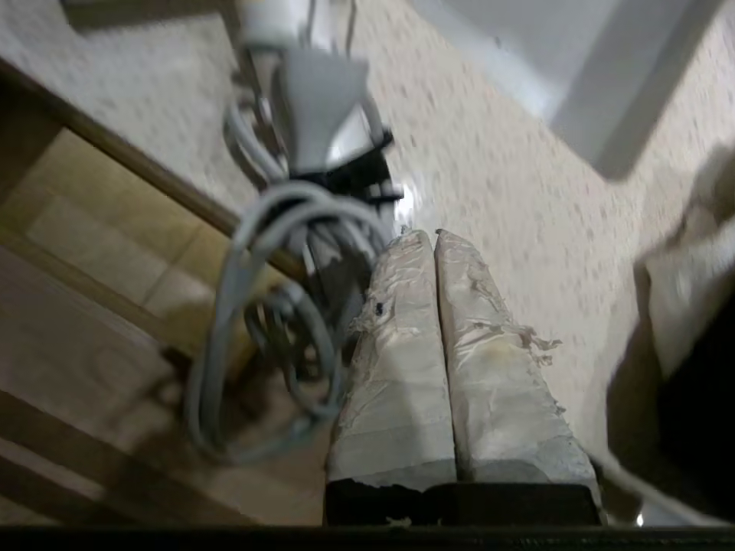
closest to lens, point (635, 209) or point (5, 347): Point (635, 209)
farthest of point (654, 246) and point (475, 29): Point (475, 29)
point (648, 407) observed depth: 259 mm
viewer distance to point (133, 386): 687 mm
dist point (705, 81) to point (654, 246): 111 mm
